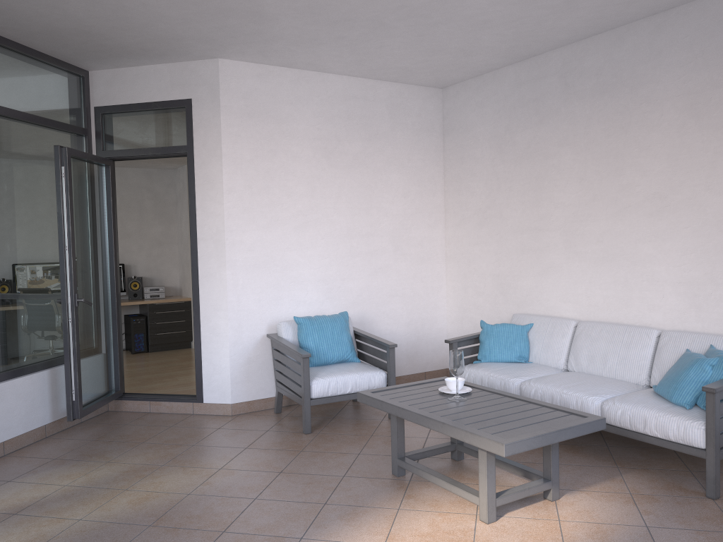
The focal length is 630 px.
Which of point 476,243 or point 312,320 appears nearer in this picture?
point 312,320

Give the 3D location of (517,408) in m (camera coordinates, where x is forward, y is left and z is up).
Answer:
(3.42, -0.85, -0.75)

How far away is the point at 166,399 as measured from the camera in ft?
17.3

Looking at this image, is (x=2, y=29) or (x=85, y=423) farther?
(x=85, y=423)

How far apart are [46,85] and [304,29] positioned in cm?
209

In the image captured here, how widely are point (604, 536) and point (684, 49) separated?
3118 mm

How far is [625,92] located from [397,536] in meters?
3.43

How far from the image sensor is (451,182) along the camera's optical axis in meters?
6.16

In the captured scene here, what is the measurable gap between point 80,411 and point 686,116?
473 centimetres

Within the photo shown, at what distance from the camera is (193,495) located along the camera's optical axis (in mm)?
3521

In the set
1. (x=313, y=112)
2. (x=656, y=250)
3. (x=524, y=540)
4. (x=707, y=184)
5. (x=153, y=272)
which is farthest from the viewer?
(x=153, y=272)

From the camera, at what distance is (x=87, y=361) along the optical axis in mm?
4856

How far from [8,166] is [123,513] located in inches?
104

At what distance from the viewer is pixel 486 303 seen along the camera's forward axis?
582 centimetres

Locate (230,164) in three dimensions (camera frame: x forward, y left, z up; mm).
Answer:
(5088, 1064, 869)

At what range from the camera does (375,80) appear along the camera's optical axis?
19.0 feet

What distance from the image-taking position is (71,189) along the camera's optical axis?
459 centimetres

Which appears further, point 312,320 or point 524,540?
point 312,320

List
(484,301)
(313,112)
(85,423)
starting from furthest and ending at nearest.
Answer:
(484,301)
(313,112)
(85,423)

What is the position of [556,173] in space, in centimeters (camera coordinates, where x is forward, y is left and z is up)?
(506, -158, 79)

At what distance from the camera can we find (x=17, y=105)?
4.53 m

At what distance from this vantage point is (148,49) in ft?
15.5

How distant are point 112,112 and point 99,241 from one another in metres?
1.10
